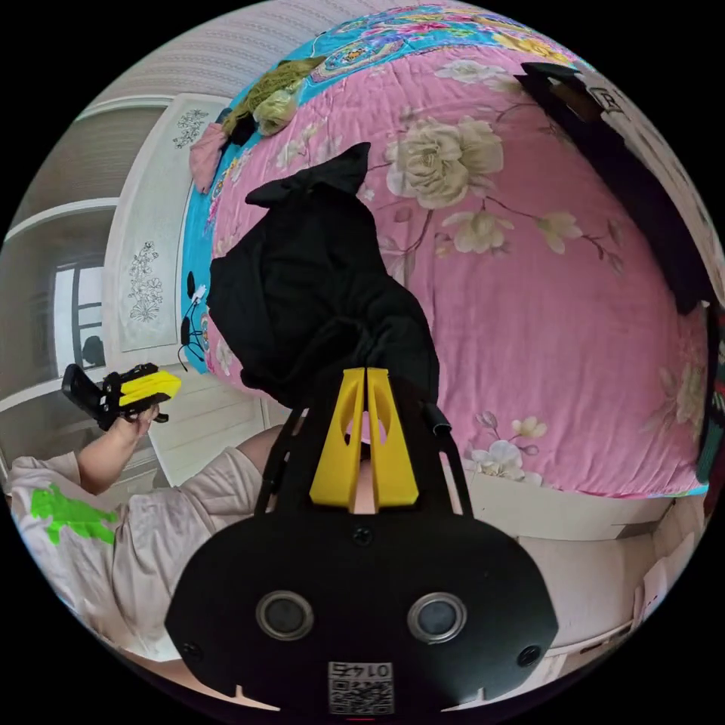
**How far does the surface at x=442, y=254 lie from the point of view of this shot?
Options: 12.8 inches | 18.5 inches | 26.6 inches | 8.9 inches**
8.9 inches

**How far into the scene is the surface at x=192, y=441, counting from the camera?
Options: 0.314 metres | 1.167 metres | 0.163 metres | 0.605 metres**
1.167 metres

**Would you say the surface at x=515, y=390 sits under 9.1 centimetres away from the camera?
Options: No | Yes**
No

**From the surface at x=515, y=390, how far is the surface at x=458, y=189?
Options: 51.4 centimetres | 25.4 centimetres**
25.4 centimetres

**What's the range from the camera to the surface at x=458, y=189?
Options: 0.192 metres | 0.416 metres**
0.192 metres

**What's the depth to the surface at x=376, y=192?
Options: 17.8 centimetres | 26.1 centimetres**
26.1 centimetres

